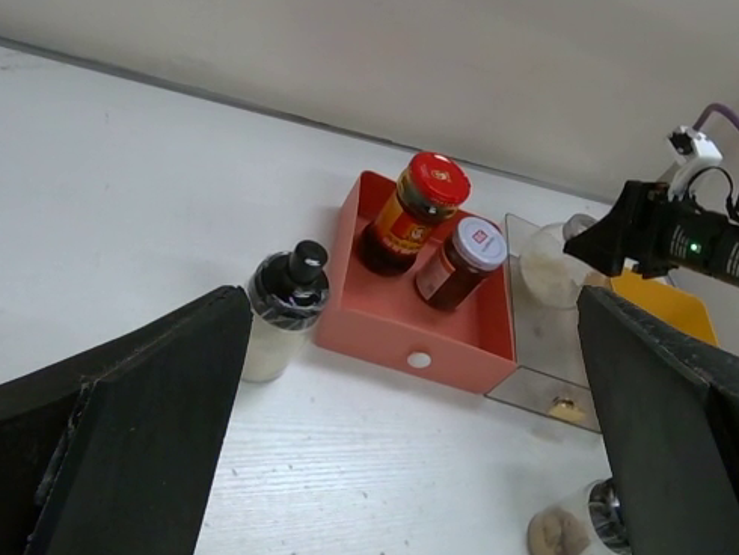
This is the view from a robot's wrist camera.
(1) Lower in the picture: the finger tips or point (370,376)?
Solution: point (370,376)
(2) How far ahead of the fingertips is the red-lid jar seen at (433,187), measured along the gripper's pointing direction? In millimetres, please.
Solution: approx. 298 mm
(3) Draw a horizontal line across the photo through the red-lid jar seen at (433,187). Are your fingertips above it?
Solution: no
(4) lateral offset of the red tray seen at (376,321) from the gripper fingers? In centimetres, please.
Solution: 4.5 cm left
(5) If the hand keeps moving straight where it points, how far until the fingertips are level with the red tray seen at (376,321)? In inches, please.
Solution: approx. 7.1 in
